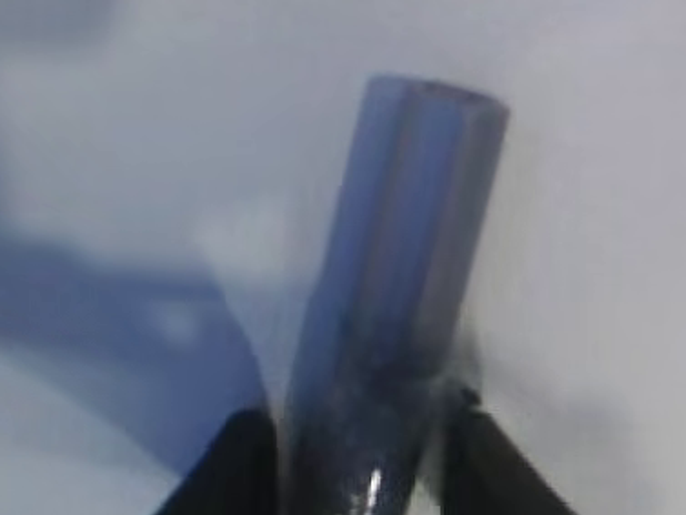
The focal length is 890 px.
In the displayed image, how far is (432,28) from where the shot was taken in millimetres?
98

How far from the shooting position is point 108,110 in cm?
9.9

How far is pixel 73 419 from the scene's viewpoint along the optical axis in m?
0.11

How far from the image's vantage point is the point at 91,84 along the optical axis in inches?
3.84

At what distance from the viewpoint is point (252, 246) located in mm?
106

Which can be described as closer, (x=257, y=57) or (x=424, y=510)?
(x=257, y=57)

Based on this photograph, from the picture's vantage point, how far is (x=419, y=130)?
0.10 meters

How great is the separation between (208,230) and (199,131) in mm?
12

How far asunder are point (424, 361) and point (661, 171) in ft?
0.12

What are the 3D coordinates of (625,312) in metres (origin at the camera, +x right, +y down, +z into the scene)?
(0.036, 0.007, 0.114)

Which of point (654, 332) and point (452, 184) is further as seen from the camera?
point (654, 332)

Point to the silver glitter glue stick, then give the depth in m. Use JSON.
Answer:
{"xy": [388, 364], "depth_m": 0.102}

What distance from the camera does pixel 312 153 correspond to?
10.3 cm

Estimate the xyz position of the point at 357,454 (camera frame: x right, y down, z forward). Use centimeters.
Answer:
(0.2, 2.3, 10.6)

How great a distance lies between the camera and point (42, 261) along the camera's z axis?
4.14 inches

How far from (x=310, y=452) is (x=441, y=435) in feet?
0.06
